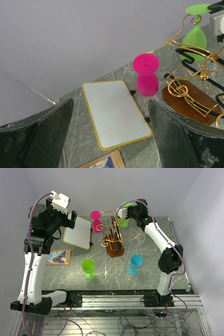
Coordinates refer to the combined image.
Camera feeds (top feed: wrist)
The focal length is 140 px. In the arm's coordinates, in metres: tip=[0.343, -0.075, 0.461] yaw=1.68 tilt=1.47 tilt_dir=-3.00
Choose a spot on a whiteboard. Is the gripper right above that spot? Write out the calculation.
Whiteboard: pixel (115, 112)
Where the gripper would land: (147, 155)
Offset right in the image ≈ -0.096 m
Offset up in the image ≈ 0.146 m
Image right, in the arm's axes = (cos(yaw), sin(yaw)) = (cos(1.68), sin(1.68)) = (-0.109, 0.994)
Image up, in the arm's axes = (-sin(yaw), cos(yaw)) = (-0.994, -0.109)
Move = offset right × image right + offset up × image up = -0.096 × (-0.109, 0.994) + 0.146 × (-0.994, -0.109) = (-0.135, -0.111) m
New position = tip + move = (0.343, -0.075) + (-0.135, -0.111) = (0.208, -0.186) m
Distance to move = √((-0.135)² + (-0.111)²) = 0.175 m
Lined up (within 0.02 m)? 0.175 ≥ 0.02, so no
